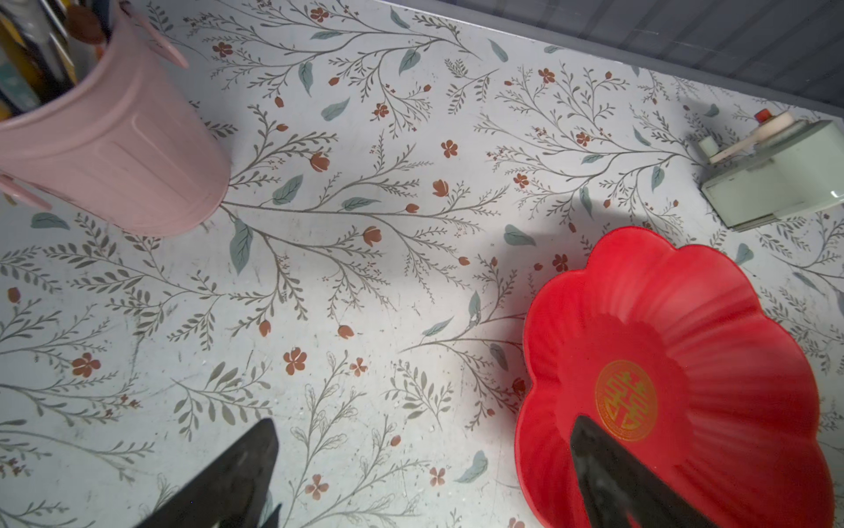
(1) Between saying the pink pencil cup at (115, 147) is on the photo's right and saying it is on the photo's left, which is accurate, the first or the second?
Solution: the second
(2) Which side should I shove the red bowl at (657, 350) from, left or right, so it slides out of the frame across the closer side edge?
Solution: left
